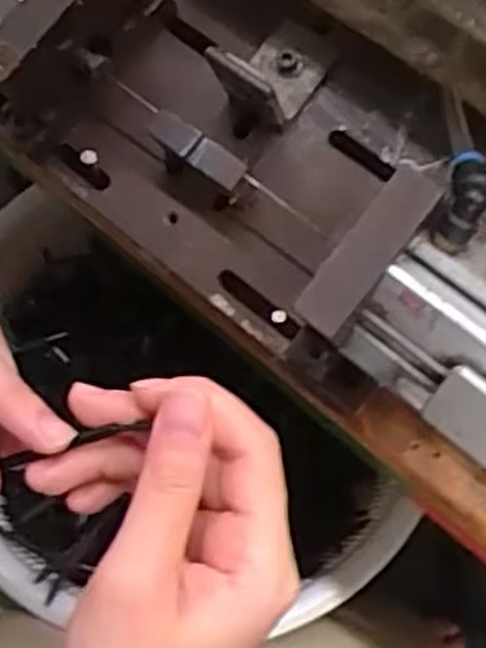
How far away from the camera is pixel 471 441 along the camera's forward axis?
0.323 m

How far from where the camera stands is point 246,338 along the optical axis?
39.1cm

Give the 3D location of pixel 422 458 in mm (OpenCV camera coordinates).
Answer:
(82, 60, 383)

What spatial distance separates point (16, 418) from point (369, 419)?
0.560 ft

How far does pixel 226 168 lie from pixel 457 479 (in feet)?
0.567

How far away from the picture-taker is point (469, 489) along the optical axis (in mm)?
377

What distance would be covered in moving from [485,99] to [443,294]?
13.2 centimetres

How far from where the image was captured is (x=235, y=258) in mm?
389

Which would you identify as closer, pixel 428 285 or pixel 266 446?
pixel 266 446

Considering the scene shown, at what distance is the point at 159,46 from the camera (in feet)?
1.338

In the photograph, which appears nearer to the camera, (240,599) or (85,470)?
(240,599)

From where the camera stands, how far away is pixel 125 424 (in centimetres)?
27.9

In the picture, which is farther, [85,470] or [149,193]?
[149,193]

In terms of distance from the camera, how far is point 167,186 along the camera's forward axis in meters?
0.400

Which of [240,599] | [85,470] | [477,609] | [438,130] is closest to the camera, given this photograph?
[240,599]

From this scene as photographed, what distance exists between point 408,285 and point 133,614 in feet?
0.477

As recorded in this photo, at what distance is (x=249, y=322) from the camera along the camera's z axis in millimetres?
386

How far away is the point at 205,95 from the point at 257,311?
0.366ft

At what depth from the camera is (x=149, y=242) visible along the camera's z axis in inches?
15.91

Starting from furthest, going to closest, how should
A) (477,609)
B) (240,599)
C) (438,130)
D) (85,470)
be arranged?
1. (477,609)
2. (438,130)
3. (85,470)
4. (240,599)

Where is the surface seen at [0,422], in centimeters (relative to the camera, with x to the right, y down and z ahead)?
(-7.7, 3.1, 27.6)

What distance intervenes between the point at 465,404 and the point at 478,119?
14.7cm

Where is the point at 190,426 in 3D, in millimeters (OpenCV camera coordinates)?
(-16, 30, 260)
